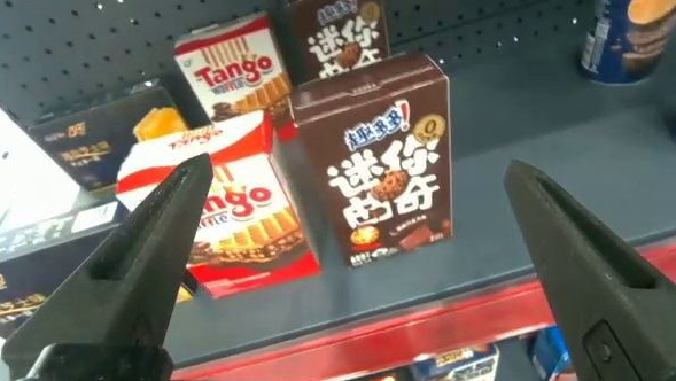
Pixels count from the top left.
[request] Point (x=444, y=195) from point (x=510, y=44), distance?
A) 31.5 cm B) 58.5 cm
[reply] A
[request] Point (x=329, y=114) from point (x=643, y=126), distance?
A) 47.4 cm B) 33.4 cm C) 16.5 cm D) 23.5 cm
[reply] B
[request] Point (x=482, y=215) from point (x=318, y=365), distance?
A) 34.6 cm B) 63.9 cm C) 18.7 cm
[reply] C
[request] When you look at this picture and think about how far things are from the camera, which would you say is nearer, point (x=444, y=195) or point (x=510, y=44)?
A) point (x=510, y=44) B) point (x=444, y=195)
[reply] B
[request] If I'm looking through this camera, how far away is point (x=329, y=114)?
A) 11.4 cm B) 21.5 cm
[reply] B
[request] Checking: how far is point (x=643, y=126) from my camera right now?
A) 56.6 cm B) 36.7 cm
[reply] B
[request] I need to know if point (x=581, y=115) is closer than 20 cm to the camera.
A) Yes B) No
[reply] B
